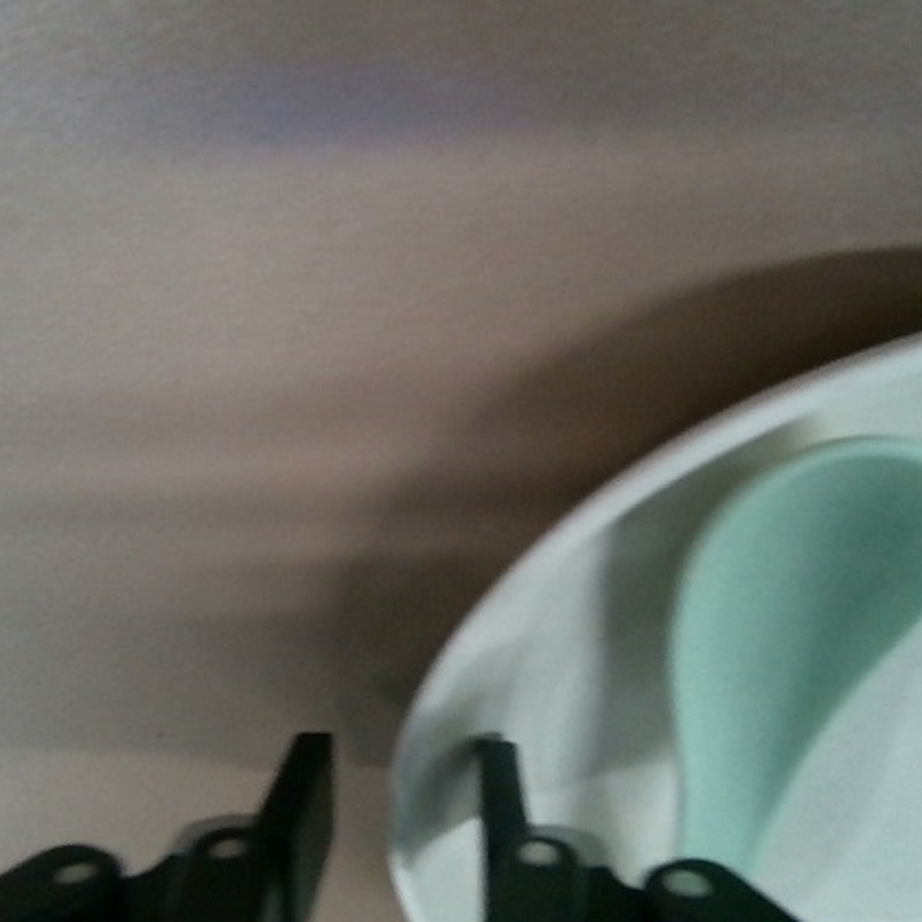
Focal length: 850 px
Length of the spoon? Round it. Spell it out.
six centimetres
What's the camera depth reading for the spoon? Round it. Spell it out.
twelve centimetres
